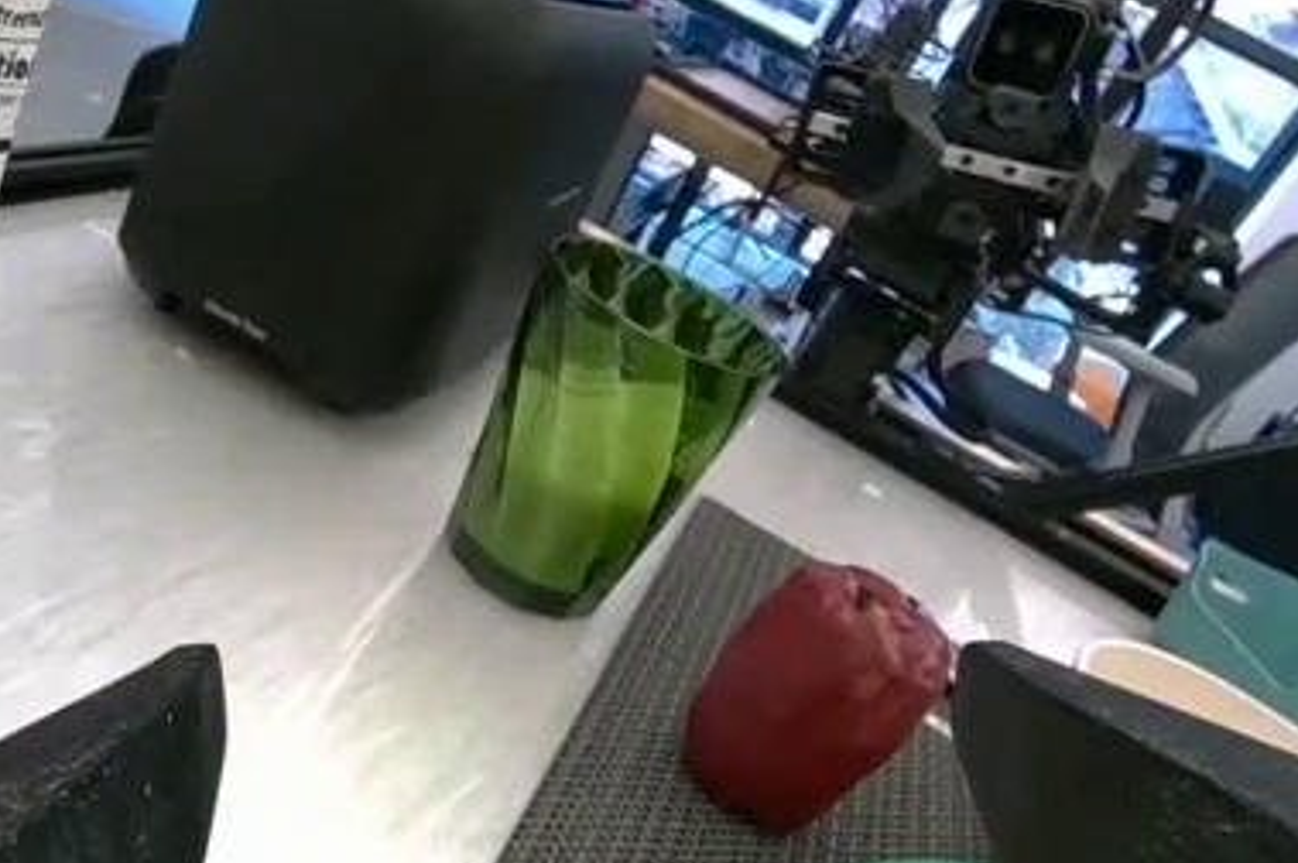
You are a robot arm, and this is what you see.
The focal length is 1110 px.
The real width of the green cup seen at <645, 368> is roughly 7.5cm.
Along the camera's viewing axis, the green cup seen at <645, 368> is 35.0cm out.
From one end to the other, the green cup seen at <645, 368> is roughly 13.2cm.
